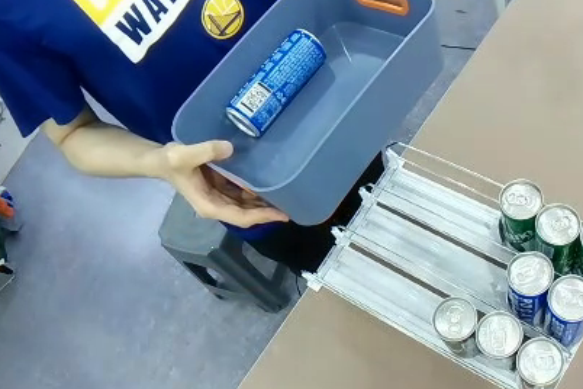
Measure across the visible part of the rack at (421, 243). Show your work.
Physical size ≈ 25.8 cm
Edge pixels: (411, 337), (493, 182)
Size in the image = sqrt((493 - 411)^2 + (337 - 182)^2) = 175 px
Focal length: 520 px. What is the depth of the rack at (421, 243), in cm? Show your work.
Distance = focal length * physical size / size in the image = 520 * 25.8 / 175 = 76.7 cm
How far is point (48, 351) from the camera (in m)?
2.020
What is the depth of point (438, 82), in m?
2.037
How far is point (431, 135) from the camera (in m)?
0.816
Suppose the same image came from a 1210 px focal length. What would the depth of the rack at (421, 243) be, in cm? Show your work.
Distance = focal length * physical size / size in the image = 1210 * 25.8 / 175 = 178.4 cm
